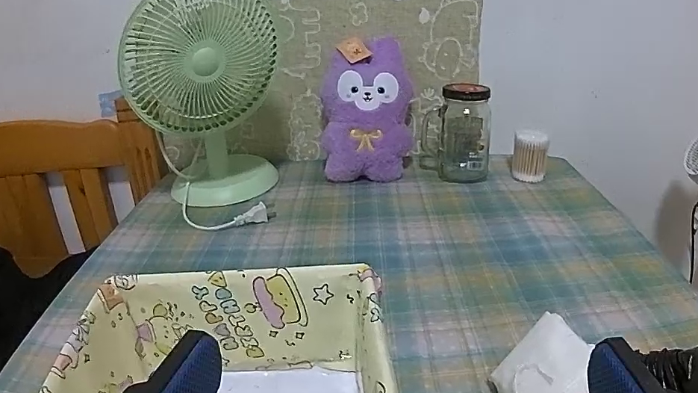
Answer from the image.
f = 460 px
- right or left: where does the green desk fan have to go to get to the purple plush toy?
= right
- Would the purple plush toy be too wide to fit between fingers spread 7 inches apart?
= no
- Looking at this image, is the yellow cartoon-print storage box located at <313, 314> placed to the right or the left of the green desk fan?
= right
